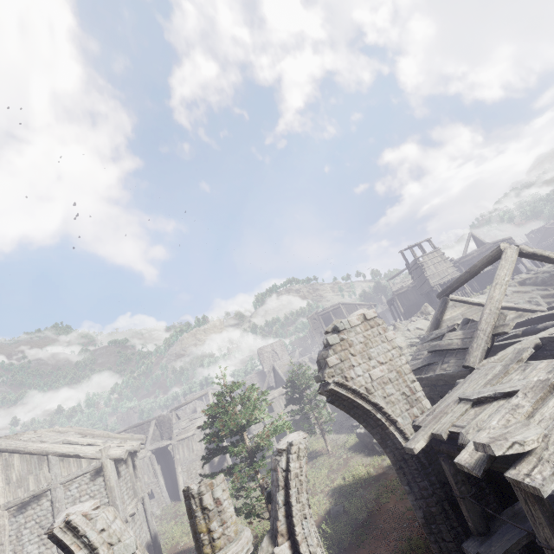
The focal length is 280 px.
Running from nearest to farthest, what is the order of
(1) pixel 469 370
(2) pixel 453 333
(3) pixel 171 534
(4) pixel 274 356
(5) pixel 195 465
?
(1) pixel 469 370 → (2) pixel 453 333 → (3) pixel 171 534 → (5) pixel 195 465 → (4) pixel 274 356

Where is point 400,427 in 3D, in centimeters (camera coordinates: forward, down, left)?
(817, 443, -364)

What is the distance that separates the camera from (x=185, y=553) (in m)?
17.8

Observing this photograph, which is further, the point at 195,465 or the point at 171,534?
the point at 195,465

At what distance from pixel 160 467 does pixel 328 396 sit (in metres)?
30.9

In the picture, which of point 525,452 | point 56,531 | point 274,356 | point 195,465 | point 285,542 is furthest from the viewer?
point 274,356

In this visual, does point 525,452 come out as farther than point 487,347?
No

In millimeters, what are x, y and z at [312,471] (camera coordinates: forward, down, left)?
(19391, 13604, -2515)

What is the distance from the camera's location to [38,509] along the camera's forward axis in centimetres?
1369

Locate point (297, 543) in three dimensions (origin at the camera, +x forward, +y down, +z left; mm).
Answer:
(6207, 5965, -456)

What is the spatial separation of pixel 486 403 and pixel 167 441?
114 ft

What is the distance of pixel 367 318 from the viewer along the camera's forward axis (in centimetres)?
979

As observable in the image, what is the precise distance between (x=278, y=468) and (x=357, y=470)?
13.8 metres

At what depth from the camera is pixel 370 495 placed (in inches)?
578

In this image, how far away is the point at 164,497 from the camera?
2772cm

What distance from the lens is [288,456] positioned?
703 cm

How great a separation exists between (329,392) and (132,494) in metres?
15.5

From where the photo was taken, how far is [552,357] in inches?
324

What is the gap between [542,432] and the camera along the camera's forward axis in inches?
167

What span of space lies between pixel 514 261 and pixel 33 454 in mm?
23768

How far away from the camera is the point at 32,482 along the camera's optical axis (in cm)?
1409

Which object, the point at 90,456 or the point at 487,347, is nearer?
the point at 487,347

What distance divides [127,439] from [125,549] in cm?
1649
